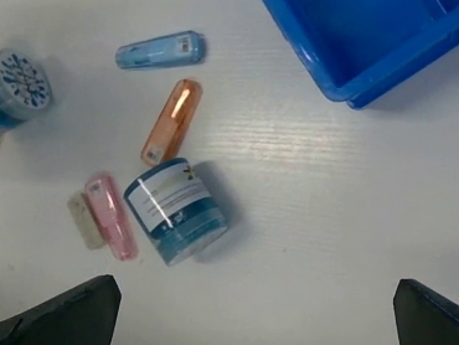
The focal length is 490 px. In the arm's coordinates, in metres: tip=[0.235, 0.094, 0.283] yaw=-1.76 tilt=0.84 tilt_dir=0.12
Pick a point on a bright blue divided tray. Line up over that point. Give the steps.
Bright blue divided tray: at (370, 5)
Where the gripper would land: (371, 223)
Error right in the picture ≈ -0.003 m
Error up in the picture ≈ 0.171 m
Picture right, in the arm's axes = (cos(yaw), sin(yaw)) = (cos(-1.76), sin(-1.76)) = (-0.188, -0.982)
Picture up, in the arm's axes = (-sin(yaw), cos(yaw)) = (0.982, -0.188)
Move = error right × picture right + error up × picture up = -0.003 × (-0.188, -0.982) + 0.171 × (0.982, -0.188) = (0.168, -0.029) m
Target = tip + move = (0.235, 0.094) + (0.168, -0.029) = (0.403, 0.065) m
Length of the move = √(0.168² + (-0.029)²) = 0.170 m
Lined up already (within 0.02 m)? 0.170 ≥ 0.02, so no
